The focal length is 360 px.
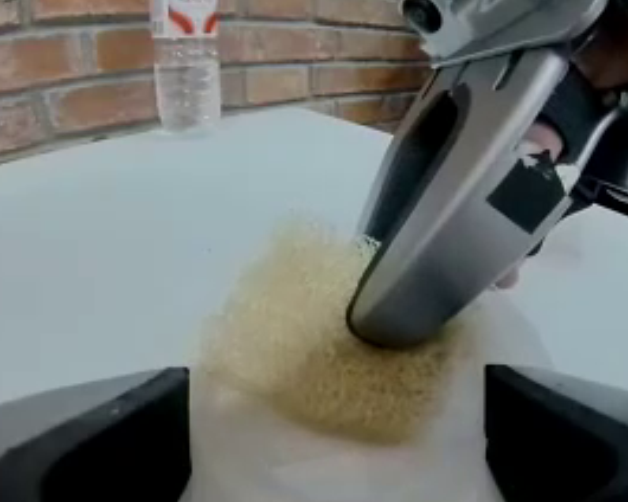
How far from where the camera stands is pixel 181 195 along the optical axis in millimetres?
253

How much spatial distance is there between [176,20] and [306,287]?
29.8cm

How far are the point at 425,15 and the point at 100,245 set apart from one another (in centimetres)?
20.9

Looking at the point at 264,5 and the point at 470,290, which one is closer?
the point at 470,290

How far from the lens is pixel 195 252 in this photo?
19.5cm

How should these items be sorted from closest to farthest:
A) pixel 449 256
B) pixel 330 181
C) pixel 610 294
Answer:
1. pixel 449 256
2. pixel 610 294
3. pixel 330 181

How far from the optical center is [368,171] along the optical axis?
296 mm

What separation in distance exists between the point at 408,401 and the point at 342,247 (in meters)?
0.060

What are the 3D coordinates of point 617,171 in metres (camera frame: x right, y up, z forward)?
(0.121, 0.028, 0.112)

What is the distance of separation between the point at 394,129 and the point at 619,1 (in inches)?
25.41

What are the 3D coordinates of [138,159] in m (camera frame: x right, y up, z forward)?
(-0.165, 0.081, 0.311)

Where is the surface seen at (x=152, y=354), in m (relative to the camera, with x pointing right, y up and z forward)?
(-0.064, -0.042, 0.137)

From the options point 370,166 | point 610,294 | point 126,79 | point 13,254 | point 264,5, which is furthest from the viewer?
point 264,5

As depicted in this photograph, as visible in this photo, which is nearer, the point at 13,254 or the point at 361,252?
the point at 361,252

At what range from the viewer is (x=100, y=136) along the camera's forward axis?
0.358 meters

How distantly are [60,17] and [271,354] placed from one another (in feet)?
1.253

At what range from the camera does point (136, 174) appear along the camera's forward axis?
0.284 metres

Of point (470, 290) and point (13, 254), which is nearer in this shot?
point (470, 290)

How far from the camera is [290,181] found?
0.908 ft

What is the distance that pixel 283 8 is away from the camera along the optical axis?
41.8cm

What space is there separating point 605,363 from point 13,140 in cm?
49.3

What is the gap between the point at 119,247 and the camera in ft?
0.645

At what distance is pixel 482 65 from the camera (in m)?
0.108
